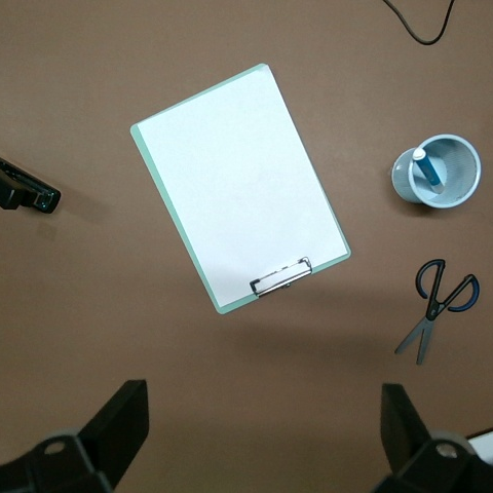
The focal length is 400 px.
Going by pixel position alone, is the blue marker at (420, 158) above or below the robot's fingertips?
above
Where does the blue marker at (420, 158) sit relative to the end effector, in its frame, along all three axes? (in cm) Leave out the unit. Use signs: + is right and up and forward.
[+16.4, +12.9, +32.2]
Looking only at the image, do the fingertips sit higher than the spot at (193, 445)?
yes
